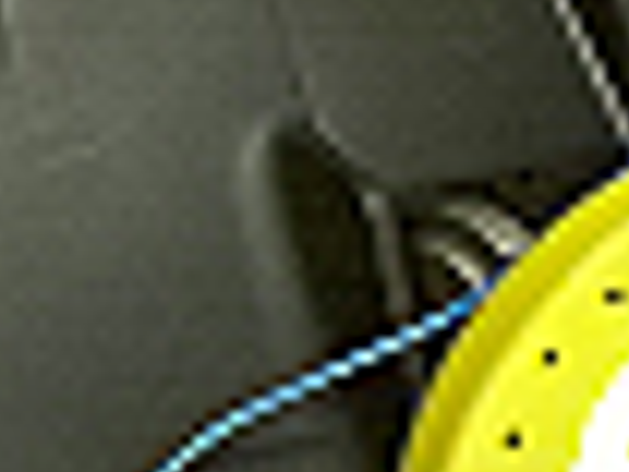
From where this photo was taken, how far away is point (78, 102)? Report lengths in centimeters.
The camera sees point (78, 102) at a depth of 44.5 cm.
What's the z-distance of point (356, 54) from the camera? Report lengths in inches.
Point (356, 54) is at a depth of 21.1 in.
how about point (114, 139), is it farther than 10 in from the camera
yes
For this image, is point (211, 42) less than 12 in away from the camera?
no
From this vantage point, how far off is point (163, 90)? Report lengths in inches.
Point (163, 90) is at a depth of 18.0 in.
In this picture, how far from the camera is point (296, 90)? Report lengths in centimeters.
Point (296, 90) lies at roughly 48.0 cm from the camera.
